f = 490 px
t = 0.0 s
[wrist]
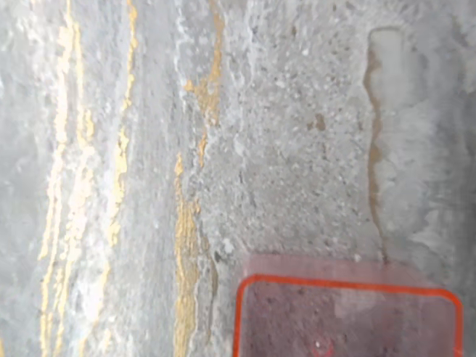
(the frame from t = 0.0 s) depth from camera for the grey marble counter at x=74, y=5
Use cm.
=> Close to 13.1 cm.
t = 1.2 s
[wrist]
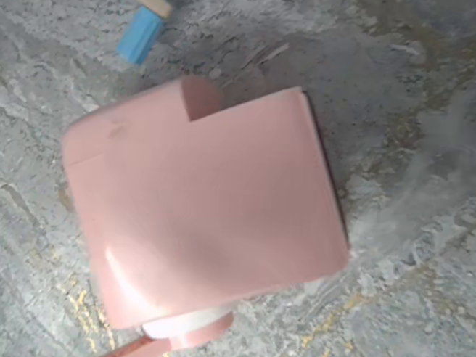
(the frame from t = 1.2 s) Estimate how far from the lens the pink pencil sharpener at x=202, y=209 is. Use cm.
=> The pink pencil sharpener at x=202, y=209 sits about 14.2 cm away.
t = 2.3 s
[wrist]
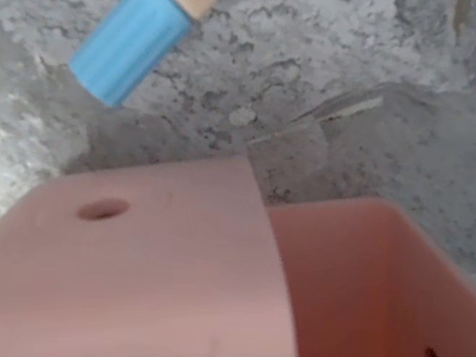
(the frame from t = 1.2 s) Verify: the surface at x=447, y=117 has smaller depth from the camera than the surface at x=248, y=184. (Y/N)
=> N
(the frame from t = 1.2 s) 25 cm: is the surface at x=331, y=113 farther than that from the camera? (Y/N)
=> N
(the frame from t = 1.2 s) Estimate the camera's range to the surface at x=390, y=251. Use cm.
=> Around 18.5 cm.
